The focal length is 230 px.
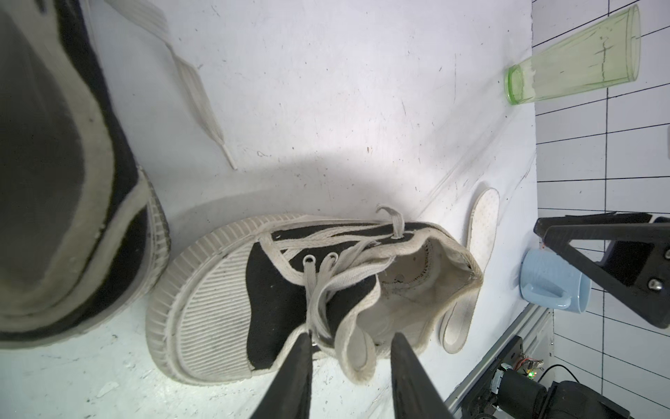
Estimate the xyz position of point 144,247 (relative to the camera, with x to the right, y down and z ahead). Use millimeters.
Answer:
(-88, 16, 103)

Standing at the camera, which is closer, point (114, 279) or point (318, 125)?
point (114, 279)

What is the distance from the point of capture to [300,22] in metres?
0.185

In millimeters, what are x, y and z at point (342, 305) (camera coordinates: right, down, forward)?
(-1, 48, 125)

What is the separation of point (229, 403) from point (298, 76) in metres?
0.238

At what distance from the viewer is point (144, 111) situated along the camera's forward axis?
0.446 feet

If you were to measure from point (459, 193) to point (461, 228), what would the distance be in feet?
0.156

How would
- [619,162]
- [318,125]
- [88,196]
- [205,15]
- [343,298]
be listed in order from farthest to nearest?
[619,162] > [318,125] > [205,15] > [343,298] > [88,196]

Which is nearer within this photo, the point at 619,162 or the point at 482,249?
the point at 482,249

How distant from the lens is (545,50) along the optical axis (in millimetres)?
342

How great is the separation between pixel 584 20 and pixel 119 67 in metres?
0.694

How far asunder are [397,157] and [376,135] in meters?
0.036

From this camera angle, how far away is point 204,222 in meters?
0.156

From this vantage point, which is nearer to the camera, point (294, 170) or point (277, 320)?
point (277, 320)

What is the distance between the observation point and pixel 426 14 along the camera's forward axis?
26.8 centimetres

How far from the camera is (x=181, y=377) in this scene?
12.5 cm

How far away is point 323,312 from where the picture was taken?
0.128 metres

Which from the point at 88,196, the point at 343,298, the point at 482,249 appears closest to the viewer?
the point at 88,196

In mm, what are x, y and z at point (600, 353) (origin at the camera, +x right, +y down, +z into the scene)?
(553, 292, 508)

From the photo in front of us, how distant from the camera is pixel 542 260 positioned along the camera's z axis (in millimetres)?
435

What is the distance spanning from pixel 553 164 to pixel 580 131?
0.232 ft

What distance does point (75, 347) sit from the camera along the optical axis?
0.413ft

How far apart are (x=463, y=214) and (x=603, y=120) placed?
369 mm
